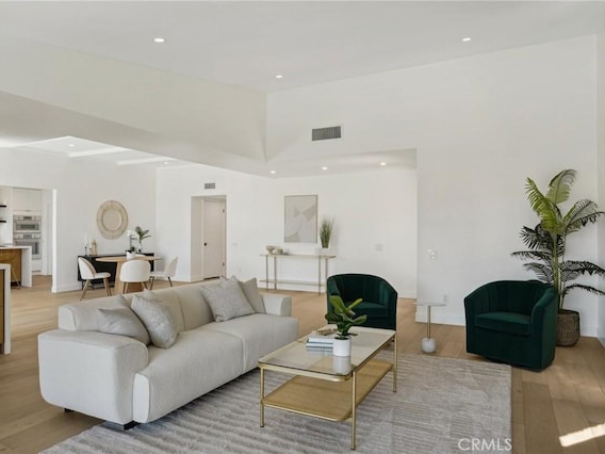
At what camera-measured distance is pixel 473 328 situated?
4.10 metres

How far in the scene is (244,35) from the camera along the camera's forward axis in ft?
13.8

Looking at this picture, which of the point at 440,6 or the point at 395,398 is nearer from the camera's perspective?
the point at 395,398

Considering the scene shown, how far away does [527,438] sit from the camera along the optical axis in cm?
255

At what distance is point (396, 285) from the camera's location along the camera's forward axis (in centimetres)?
761

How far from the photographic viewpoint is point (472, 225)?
5389mm

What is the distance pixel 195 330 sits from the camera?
3.47 meters

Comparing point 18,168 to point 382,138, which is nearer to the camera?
point 382,138

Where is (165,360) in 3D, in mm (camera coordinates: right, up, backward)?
(-907, -885, -2730)

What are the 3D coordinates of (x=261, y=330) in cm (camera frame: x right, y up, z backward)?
(-36, -91, -362)

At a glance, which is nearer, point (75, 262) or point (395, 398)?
point (395, 398)

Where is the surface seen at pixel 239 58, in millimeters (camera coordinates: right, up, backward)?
(-745, 1983, -4846)

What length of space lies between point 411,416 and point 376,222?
205 inches

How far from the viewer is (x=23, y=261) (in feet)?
30.2

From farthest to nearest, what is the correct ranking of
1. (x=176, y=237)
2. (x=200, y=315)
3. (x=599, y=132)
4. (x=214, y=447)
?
(x=176, y=237) → (x=599, y=132) → (x=200, y=315) → (x=214, y=447)

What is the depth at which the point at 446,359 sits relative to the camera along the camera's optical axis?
4.05 meters

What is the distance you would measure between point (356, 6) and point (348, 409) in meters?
3.34

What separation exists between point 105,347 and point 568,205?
5.09 m

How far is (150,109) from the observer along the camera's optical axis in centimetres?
473

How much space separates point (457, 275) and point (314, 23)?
3556 millimetres

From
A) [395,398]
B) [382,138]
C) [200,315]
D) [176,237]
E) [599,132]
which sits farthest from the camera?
[176,237]

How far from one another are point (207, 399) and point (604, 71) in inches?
204

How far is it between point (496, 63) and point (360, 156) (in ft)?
6.94
